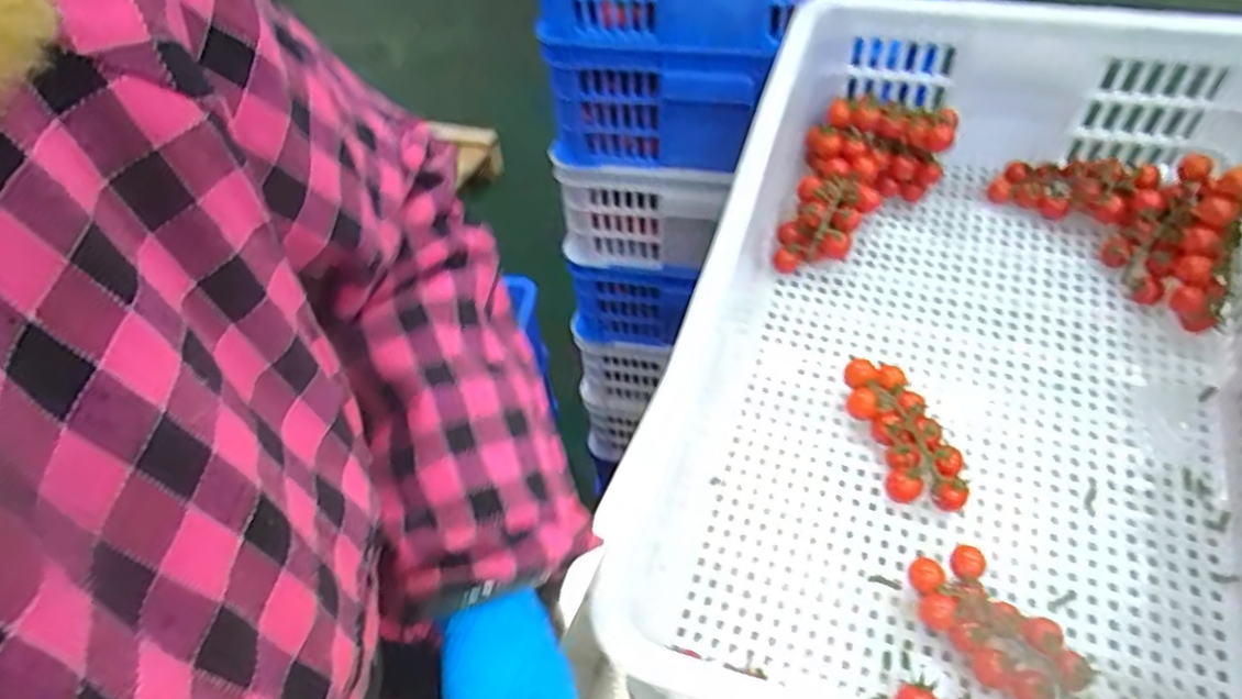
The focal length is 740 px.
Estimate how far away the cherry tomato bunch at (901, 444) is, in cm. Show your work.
Edge pixels: (868, 360), (942, 509)
Physical span ≈ 12.7 cm
Span in the image = √((942 - 868)² + (509 - 360)²) = 166 px
Depth = focal length × physical span / span in the image = 740 × 12.7 / 166 = 56.6 cm
